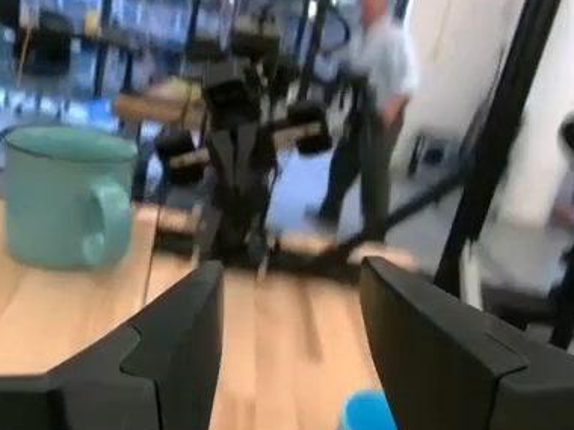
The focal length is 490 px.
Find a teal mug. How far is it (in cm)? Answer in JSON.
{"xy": [70, 162], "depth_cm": 36.6}
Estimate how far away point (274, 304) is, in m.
0.713
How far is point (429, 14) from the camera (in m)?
4.088
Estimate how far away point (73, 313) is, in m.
0.346
